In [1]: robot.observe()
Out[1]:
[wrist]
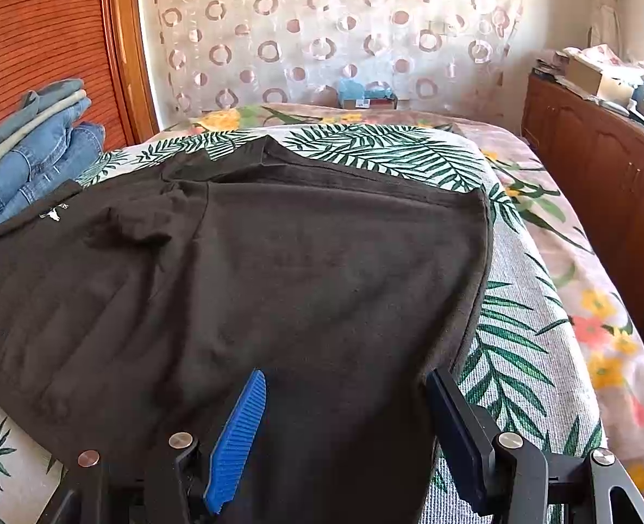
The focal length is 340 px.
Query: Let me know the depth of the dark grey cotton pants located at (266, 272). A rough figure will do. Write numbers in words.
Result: eighteen centimetres
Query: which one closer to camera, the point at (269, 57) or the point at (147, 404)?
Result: the point at (147, 404)
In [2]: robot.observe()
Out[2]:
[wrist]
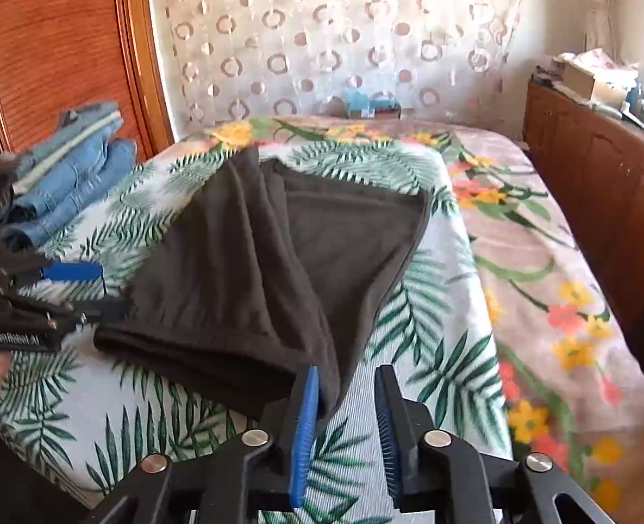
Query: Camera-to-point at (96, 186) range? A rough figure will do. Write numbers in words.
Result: forty-three centimetres
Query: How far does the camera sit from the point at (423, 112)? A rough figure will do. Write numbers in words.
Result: one hundred ninety-two centimetres
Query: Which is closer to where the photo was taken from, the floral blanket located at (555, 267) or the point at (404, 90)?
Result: the floral blanket located at (555, 267)
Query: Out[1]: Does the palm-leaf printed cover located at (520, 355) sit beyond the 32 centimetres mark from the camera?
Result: no
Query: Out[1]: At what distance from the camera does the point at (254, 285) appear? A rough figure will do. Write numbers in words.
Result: seventeen centimetres
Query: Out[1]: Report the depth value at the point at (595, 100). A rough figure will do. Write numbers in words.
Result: one hundred four centimetres
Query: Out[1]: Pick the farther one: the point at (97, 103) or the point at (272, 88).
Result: the point at (272, 88)
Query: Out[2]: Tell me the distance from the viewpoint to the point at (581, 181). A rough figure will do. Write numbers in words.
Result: one hundred twenty-two centimetres
